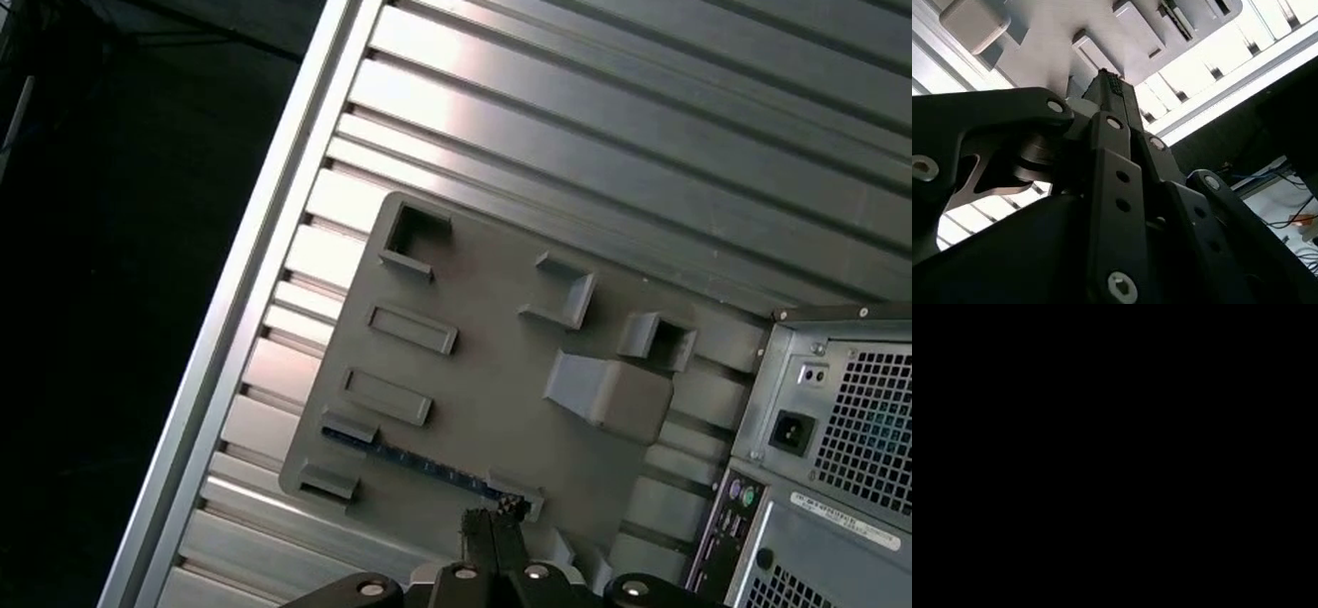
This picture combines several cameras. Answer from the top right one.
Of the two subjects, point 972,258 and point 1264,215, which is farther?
point 1264,215

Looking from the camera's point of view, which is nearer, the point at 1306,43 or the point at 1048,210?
the point at 1048,210

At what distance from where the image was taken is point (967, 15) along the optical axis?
0.651 ft

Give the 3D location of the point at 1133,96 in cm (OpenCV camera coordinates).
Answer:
(0.7, -2.2, 15.8)

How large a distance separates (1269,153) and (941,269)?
1.321 meters

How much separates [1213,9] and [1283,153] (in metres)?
0.993

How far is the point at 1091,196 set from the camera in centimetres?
8.9

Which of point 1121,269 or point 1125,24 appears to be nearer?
point 1121,269

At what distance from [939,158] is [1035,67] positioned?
30.3 cm

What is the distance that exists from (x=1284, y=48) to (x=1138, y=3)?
14.6cm

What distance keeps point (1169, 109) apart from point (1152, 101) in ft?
0.070

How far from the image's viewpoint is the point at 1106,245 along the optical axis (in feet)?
0.246

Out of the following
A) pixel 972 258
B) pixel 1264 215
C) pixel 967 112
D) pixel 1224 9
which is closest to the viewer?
pixel 972 258

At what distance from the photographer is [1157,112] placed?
407 millimetres

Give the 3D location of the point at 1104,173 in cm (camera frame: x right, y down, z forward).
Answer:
(-0.3, 0.5, 9.4)

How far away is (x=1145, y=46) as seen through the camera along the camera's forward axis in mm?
349

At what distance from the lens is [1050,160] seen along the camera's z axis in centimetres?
11.4

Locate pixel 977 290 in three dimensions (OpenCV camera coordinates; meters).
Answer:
(-0.022, 0.022, 0.062)

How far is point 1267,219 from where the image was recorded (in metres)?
1.479

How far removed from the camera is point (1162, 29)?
346mm

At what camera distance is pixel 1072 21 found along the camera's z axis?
0.340 meters

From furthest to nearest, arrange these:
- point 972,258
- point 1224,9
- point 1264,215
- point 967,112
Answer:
point 1264,215, point 1224,9, point 967,112, point 972,258

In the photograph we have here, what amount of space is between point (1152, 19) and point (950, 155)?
293 mm
